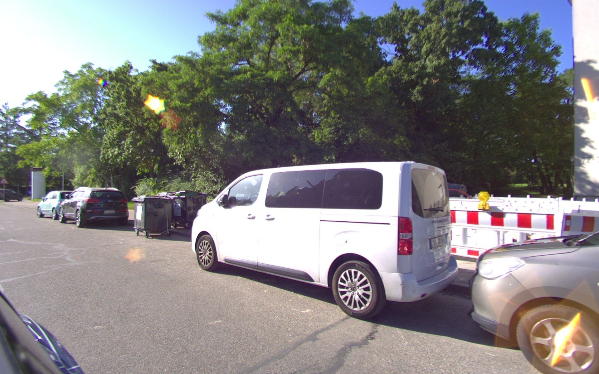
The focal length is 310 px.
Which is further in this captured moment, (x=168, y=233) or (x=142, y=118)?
(x=142, y=118)

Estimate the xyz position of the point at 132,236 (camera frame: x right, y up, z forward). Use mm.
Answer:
(-5431, -1641, 10407)

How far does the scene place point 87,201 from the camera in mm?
12412

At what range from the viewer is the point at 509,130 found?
2178cm

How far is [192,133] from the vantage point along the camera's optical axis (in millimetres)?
12677

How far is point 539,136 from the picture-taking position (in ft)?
84.1

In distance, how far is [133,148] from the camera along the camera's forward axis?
22.3 meters

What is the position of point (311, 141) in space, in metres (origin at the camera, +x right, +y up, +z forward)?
(0.73, 1.95, 14.09)

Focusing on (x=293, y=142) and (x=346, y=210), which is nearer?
(x=346, y=210)

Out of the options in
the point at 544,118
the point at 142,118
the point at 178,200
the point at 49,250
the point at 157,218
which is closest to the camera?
the point at 49,250

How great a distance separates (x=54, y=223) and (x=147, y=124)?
784cm

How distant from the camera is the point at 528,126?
851 inches

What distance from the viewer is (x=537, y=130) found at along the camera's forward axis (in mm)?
21227

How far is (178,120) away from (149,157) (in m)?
8.88

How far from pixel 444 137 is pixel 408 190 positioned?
22001 millimetres

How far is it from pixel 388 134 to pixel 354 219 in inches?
648

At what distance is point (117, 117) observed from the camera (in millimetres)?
18085

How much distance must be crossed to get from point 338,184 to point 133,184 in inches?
1039

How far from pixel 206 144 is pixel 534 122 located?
71.9ft

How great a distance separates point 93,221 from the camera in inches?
517

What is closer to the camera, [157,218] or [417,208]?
[417,208]

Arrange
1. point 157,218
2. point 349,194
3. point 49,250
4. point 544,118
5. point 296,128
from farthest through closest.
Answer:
point 544,118 > point 296,128 > point 157,218 > point 49,250 > point 349,194

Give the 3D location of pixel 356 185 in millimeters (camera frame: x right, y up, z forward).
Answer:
(719, 4, 3657)
